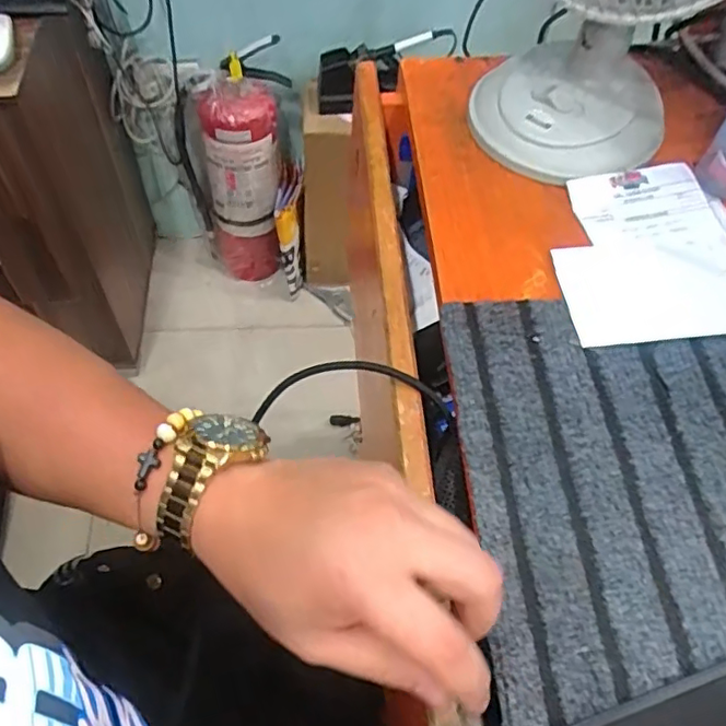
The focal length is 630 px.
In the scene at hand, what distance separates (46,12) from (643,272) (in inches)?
32.84

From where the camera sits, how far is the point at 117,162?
1.23 meters

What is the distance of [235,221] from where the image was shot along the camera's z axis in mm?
1316

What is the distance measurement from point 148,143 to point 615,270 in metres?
1.09

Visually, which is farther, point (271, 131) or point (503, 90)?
point (271, 131)

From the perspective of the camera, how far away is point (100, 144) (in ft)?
3.75

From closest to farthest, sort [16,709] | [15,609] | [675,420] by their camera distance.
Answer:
[16,709] < [15,609] < [675,420]

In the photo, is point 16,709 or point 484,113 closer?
point 16,709

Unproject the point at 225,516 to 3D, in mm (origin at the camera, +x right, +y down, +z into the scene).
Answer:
(-66, 73, 289)

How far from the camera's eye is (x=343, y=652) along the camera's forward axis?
0.27m

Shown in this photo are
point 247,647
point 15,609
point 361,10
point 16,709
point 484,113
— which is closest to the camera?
point 16,709

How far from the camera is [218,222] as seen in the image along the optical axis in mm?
1340

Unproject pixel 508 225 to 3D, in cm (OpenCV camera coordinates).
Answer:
(10.9, -10.2, 49.7)

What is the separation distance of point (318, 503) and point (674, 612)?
0.667 ft

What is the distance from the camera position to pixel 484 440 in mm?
383

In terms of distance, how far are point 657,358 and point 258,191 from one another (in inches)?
38.88

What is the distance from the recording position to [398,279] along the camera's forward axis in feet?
1.50

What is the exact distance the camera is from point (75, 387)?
0.33 meters

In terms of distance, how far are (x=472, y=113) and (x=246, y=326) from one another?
95.5 cm

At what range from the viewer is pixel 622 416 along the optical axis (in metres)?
0.40

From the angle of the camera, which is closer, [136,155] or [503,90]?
[503,90]

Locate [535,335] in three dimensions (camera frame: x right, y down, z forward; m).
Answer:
(0.113, -0.017, 0.428)

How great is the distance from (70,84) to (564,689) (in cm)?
105.0
